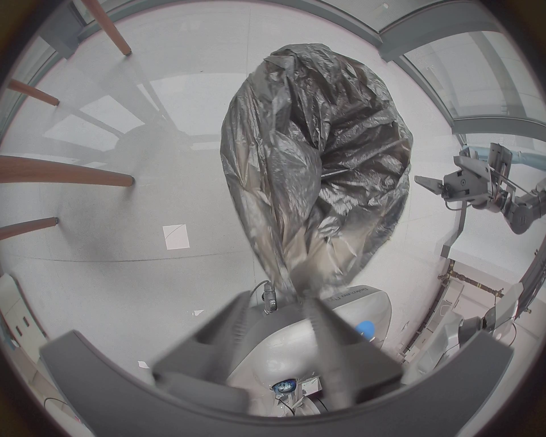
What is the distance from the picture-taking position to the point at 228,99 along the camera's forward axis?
279mm

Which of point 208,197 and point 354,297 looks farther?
point 208,197

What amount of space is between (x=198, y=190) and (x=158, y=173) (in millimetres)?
104

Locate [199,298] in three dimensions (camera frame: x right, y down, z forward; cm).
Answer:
(-19.9, 21.5, 34.1)

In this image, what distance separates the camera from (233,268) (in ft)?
1.177

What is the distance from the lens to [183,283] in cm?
32.5

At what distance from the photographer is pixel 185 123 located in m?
0.265

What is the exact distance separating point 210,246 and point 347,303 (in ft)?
1.037

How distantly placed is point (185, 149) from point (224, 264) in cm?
28.7

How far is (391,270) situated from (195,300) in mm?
859

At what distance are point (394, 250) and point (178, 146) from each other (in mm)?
905

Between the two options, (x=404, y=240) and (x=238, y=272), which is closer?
(x=238, y=272)

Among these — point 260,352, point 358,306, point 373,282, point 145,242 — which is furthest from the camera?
point 373,282

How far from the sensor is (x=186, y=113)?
25.9 cm

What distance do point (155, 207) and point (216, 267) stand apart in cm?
20.6

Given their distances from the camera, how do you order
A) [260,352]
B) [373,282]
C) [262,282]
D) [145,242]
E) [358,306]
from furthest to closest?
[373,282], [262,282], [145,242], [358,306], [260,352]

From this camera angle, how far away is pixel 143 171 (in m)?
0.258

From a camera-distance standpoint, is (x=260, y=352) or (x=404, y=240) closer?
(x=260, y=352)

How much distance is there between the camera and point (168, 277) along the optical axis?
31.2 centimetres

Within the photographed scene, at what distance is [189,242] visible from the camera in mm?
319

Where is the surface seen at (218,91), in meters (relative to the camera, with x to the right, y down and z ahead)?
(-0.129, -0.299, 0.266)

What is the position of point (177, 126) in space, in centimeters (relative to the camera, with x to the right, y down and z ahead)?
(-21.5, -20.7, 26.1)

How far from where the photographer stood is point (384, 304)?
9.84 inches
